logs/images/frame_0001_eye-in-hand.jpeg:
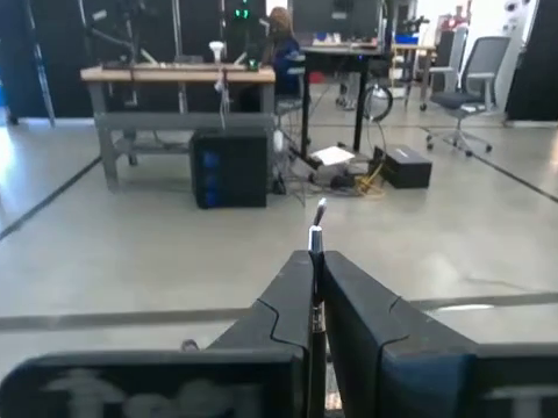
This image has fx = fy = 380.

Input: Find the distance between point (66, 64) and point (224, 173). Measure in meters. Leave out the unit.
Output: 2.79
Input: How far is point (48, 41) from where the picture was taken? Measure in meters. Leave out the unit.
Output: 3.89
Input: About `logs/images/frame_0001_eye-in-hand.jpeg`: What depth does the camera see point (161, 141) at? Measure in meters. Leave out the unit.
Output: 2.90
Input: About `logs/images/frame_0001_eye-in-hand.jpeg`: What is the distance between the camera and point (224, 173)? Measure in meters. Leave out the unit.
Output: 2.41
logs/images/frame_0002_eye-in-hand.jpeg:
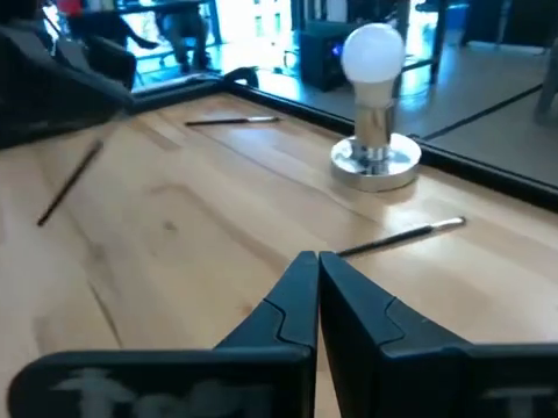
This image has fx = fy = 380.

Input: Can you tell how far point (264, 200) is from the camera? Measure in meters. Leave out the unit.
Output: 0.39
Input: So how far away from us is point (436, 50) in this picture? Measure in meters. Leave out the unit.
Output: 3.50
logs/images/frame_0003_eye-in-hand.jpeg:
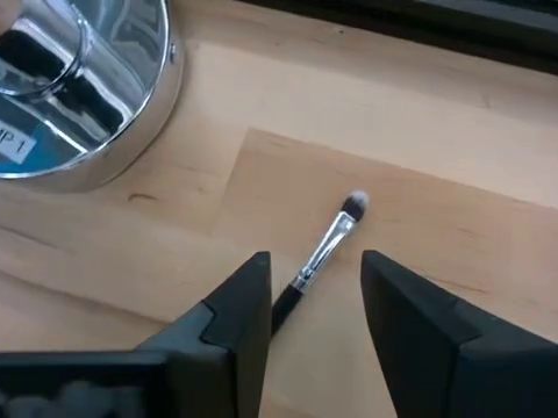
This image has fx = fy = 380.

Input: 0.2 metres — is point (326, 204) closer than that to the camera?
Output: yep
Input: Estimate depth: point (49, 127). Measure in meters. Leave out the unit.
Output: 0.12
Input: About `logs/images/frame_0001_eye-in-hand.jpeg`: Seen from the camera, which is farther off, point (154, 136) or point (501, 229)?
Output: point (154, 136)
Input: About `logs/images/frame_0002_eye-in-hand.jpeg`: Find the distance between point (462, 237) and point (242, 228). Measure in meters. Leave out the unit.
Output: 0.19
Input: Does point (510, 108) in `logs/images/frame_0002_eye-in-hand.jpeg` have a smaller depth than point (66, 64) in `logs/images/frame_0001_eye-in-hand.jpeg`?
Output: yep
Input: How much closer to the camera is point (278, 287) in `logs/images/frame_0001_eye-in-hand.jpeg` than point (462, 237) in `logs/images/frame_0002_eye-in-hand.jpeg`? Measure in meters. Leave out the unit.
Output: 0.23
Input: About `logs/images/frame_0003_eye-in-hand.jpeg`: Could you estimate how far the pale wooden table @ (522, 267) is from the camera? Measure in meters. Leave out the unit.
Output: 0.11
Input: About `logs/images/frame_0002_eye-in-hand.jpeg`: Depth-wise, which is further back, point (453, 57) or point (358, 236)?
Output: point (453, 57)
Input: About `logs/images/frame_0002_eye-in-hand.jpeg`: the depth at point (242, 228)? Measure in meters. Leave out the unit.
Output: 0.35
